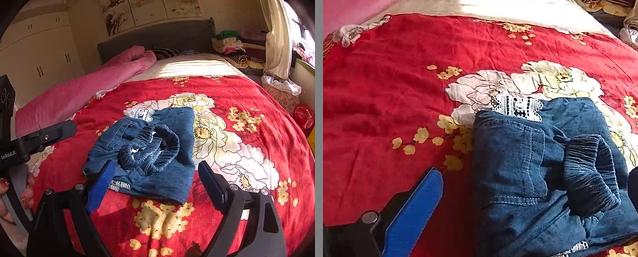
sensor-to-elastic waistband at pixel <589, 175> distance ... 18.3 centimetres.
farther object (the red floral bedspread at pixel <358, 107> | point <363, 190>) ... The red floral bedspread at pixel <358, 107>.
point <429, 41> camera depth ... 45.4 centimetres.
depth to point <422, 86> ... 34.7 centimetres.
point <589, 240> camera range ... 18.7 centimetres.
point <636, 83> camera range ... 42.8 centimetres.
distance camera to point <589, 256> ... 18.8 centimetres.
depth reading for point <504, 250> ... 15.3 centimetres.
